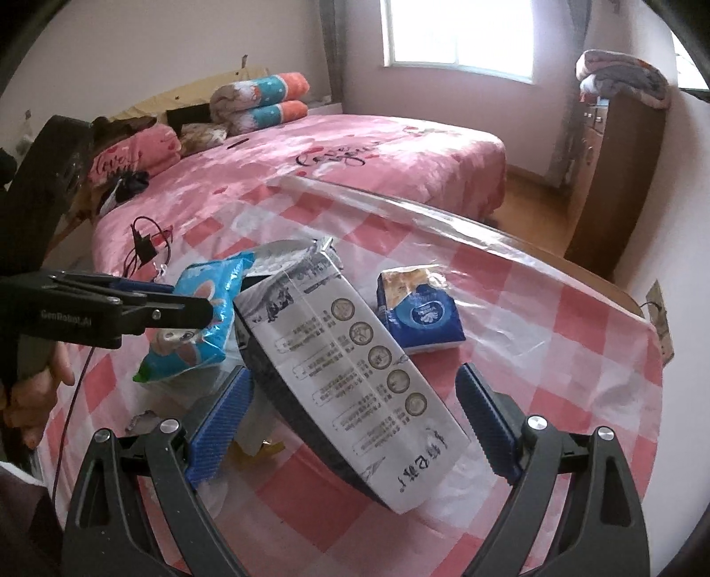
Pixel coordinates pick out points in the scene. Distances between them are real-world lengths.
1. Distance from the spot at (x=158, y=156) to the spot at (x=431, y=402)?
180.3 centimeters.
2. Does the camera see the spot at (x=589, y=253) at a greater distance than the spot at (x=432, y=497)?
Yes.
3. which is nearer, the spot at (x=431, y=402) or the spot at (x=158, y=156)
The spot at (x=431, y=402).
4. Now determine: the spot at (x=517, y=419) or the spot at (x=154, y=351), which is farther from the camera?
The spot at (x=154, y=351).
5. what is distance between the spot at (x=589, y=253) and the spot at (x=154, y=351)
159.0 centimeters.
6. Along the viewing direction, how far away is the spot at (x=170, y=334)?
13.1 centimeters.
